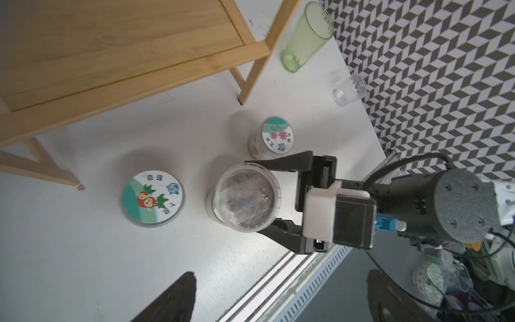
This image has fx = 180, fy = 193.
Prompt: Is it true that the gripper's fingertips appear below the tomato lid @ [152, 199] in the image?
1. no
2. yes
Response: 2

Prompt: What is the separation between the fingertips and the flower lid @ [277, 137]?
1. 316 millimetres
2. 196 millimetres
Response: 1

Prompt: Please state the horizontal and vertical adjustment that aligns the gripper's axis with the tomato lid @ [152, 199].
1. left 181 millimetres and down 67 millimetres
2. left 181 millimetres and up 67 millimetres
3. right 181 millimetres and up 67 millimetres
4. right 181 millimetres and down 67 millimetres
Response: 1

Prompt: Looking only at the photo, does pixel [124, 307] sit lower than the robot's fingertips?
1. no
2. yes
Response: 2

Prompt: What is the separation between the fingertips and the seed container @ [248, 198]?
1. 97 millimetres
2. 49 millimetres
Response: 1

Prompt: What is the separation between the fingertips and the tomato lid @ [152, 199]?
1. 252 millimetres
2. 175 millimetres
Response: 1

